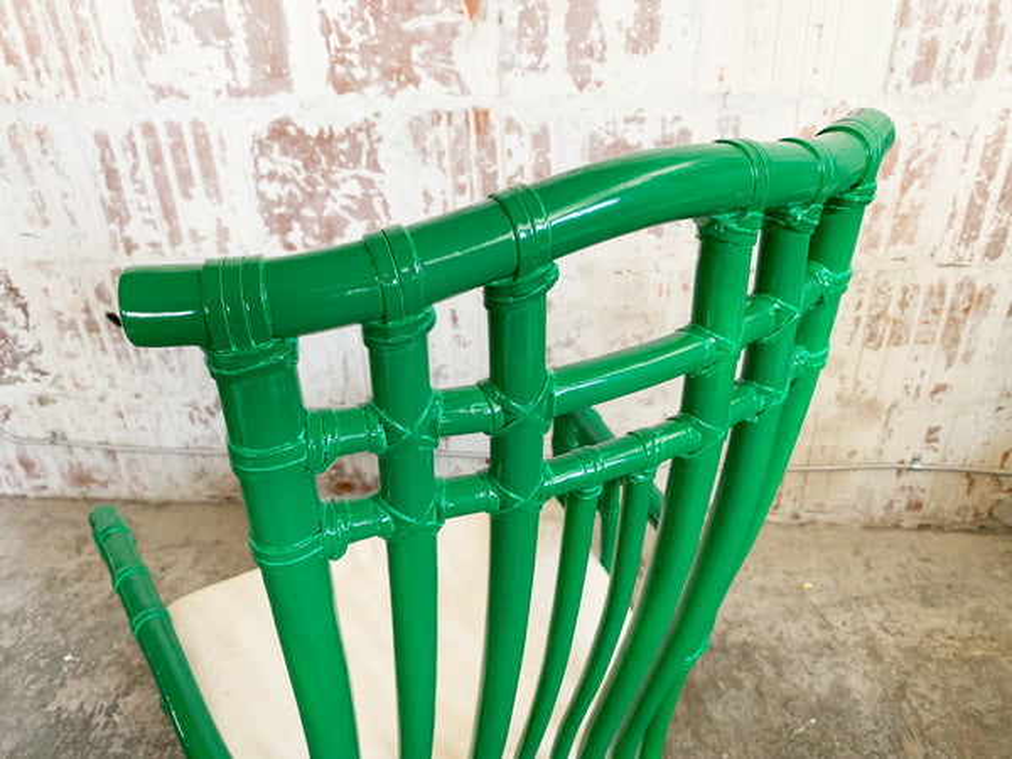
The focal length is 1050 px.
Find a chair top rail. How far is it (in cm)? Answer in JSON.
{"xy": [491, 238], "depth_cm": 63.9}
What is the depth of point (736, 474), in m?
0.85
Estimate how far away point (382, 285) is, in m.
0.62
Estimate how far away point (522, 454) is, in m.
0.72
